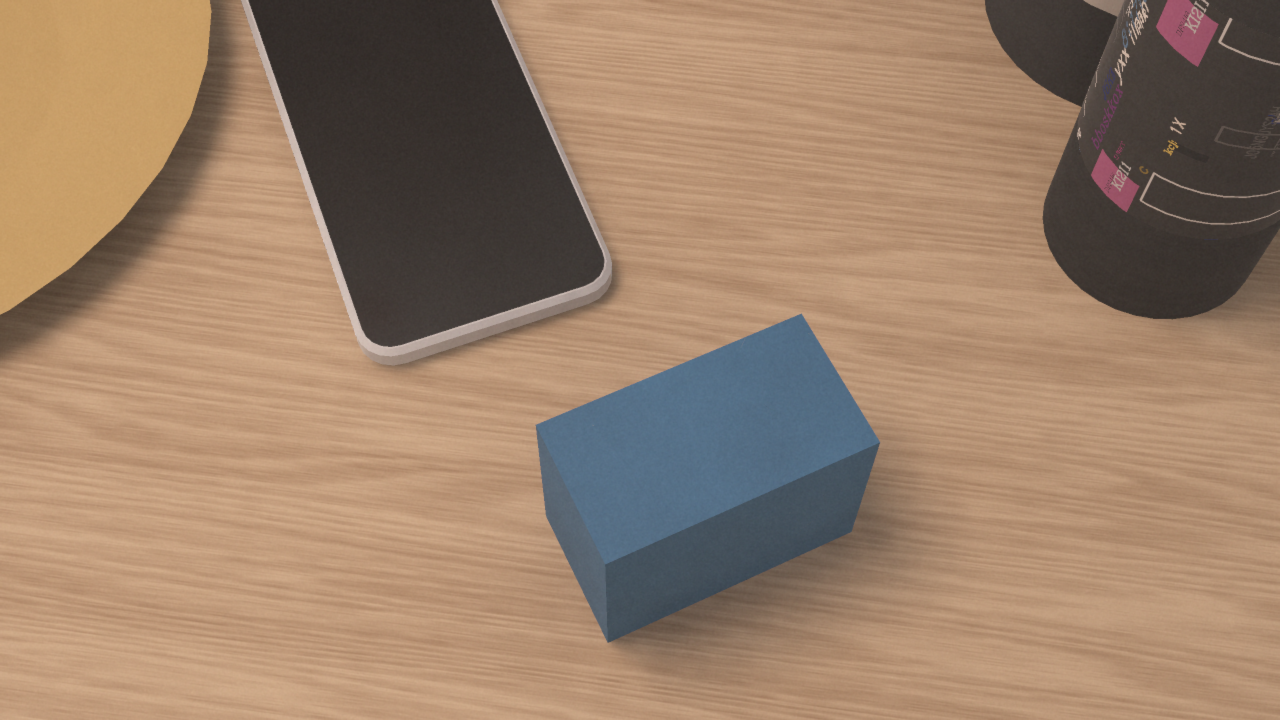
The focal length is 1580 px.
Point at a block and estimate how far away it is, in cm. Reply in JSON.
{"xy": [705, 475], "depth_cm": 35.4}
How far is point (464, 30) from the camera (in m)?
0.47
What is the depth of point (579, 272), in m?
0.43
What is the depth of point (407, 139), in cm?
45.2
